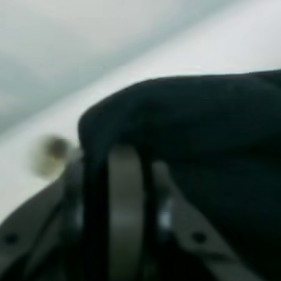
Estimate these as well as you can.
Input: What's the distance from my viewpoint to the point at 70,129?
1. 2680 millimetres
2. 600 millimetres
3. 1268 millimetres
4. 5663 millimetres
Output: 2
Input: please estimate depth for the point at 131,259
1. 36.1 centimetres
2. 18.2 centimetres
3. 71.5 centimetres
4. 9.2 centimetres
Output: 4
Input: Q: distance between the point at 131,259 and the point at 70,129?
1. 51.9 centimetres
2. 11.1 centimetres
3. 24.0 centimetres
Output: 1
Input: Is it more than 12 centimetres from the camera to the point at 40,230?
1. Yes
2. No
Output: 2
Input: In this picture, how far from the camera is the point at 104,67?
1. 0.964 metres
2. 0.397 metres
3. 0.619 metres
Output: 3
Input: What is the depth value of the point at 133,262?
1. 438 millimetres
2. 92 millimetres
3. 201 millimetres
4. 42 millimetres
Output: 2
